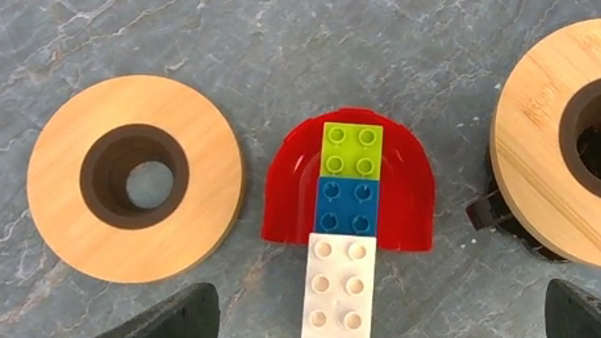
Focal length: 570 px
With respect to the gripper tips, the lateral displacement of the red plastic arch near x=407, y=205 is 1.5cm right.
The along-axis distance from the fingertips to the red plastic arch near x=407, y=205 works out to 13.4cm.
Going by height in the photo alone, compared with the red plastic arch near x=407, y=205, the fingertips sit lower.
